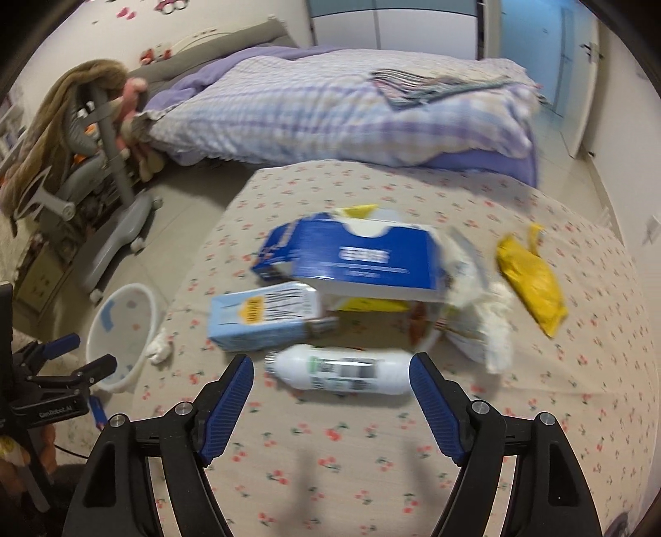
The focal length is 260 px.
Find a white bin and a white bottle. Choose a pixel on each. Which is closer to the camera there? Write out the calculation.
White bin: pixel (124, 330), depth ≈ 36.7 cm
White bottle: pixel (343, 374), depth ≈ 17.9 cm
Comparison: 17.9 < 36.7
Closer to the camera: white bottle
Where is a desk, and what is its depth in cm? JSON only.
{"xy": [413, 475], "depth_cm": 15.6}
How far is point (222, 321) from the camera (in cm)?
21.5
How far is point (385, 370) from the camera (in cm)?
17.6
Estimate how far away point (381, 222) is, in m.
0.172
